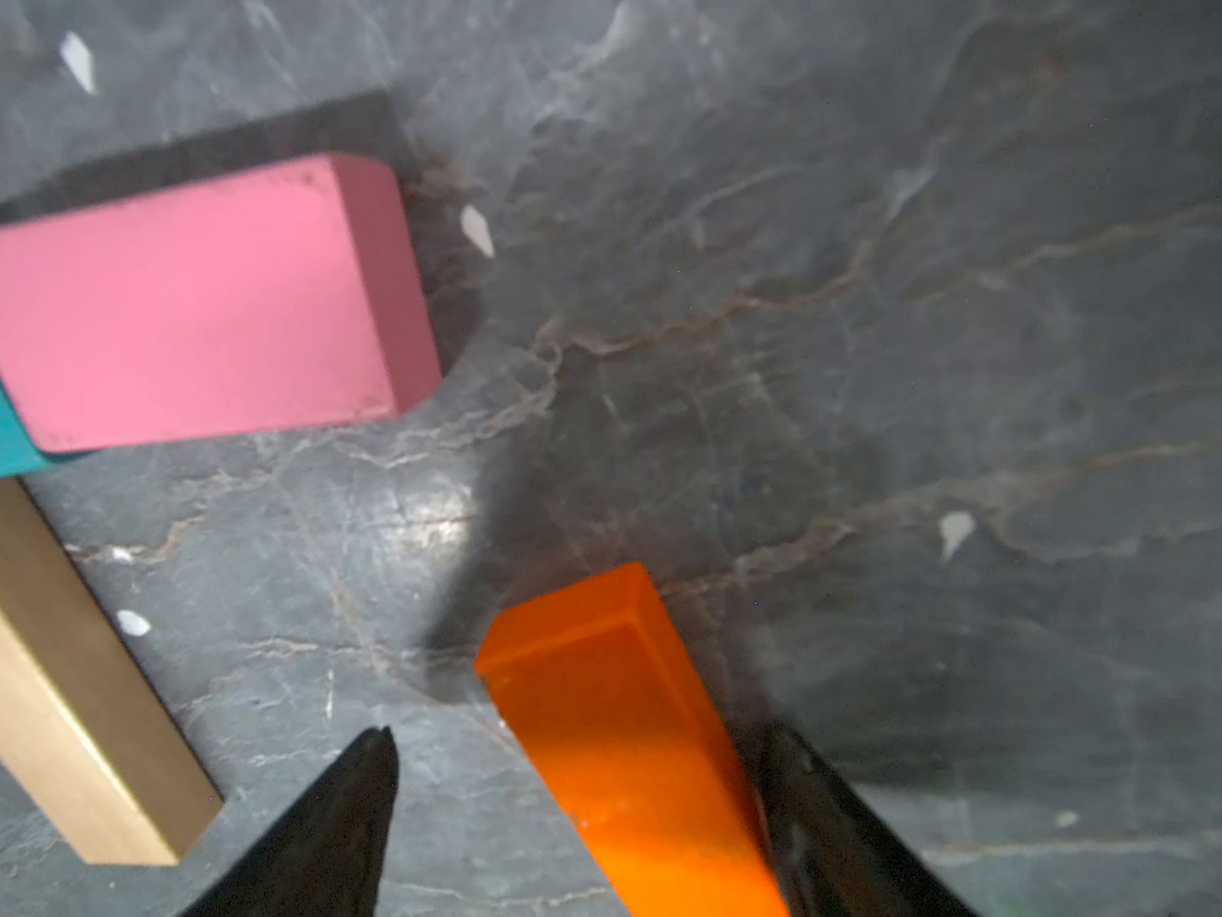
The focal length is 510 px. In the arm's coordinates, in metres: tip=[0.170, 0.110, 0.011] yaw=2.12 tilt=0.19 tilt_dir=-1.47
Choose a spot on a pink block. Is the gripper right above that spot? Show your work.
Pink block: at (189, 310)
Where the gripper would land: (595, 752)
Error right in the picture ~ -0.052 m
Error up in the picture ~ 0.074 m
Picture right, in the arm's axes = (cos(yaw), sin(yaw)) = (cos(2.12), sin(2.12)) = (-0.522, 0.853)
Picture up, in the arm's axes = (-sin(yaw), cos(yaw)) = (-0.853, -0.522)
Move = error right * picture right + error up * picture up = -0.052 * (-0.522, 0.853) + 0.074 * (-0.853, -0.522) = (-0.036, -0.083) m
Target = tip + move = (0.170, 0.110) + (-0.036, -0.083) = (0.134, 0.027) m
Length of the move = sqrt((-0.036)**2 + (-0.083)**2) = 0.090 m
Lined up (within 0.02 m)? 0.090 >= 0.02, so no
